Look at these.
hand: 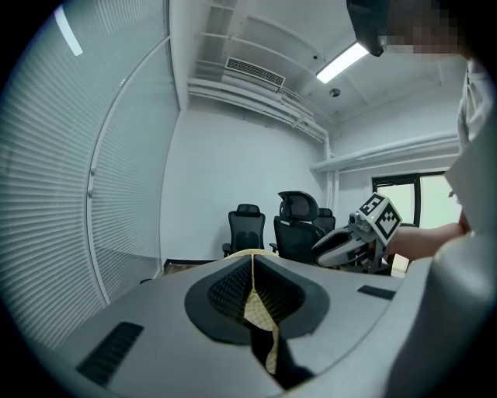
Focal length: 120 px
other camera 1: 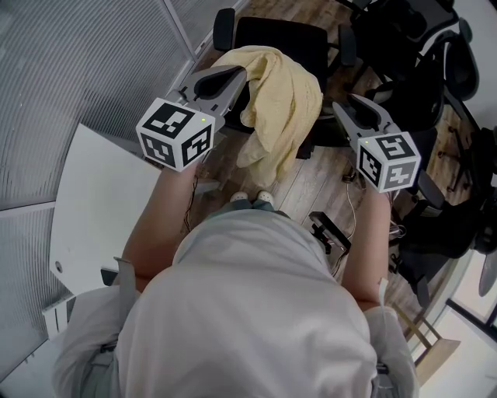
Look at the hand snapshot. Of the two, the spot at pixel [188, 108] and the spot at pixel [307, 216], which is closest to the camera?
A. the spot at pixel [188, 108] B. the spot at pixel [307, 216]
B.

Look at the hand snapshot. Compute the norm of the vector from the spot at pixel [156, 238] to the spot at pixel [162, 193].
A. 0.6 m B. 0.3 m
A.

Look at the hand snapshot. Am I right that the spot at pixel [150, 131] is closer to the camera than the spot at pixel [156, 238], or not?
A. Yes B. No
A.

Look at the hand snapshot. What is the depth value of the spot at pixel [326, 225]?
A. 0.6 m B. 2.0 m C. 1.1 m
B.

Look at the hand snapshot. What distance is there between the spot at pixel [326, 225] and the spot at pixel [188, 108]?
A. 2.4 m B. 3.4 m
B.

